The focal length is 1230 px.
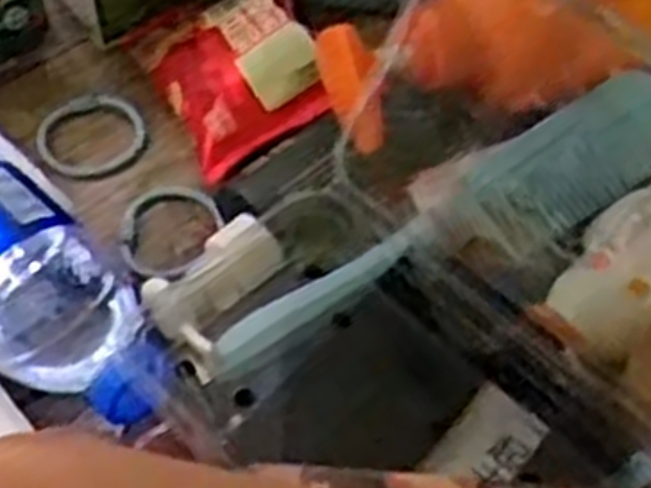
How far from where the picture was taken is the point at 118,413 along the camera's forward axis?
17.41 inches

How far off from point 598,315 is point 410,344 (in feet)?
0.227

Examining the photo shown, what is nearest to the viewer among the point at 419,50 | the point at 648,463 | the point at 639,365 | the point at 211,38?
the point at 648,463

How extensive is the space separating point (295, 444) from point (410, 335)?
3.14 inches

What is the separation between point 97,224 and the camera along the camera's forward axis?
53.0 cm

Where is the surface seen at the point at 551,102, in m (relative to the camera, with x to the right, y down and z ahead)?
(0.087, -0.054, 0.479)

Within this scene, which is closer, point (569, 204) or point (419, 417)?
point (419, 417)

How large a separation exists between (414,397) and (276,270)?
0.077 metres

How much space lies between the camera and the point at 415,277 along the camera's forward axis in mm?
442

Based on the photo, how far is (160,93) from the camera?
1.856ft

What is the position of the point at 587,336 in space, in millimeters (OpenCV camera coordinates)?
(95, 34, 454)

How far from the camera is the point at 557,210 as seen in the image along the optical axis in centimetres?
51.6

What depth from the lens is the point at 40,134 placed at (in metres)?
0.568

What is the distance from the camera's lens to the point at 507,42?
1.627 ft

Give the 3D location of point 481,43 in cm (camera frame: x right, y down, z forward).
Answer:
(6.4, -8.2, 51.1)

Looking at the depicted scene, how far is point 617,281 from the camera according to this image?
459 millimetres

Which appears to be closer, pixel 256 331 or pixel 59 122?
pixel 256 331

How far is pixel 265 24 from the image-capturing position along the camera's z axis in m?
0.543

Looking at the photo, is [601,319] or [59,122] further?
[59,122]

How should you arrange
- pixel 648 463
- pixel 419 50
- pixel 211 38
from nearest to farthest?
1. pixel 648 463
2. pixel 419 50
3. pixel 211 38

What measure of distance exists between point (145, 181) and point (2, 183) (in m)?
0.094

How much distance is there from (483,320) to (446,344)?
0.069ft

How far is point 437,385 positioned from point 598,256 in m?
0.077
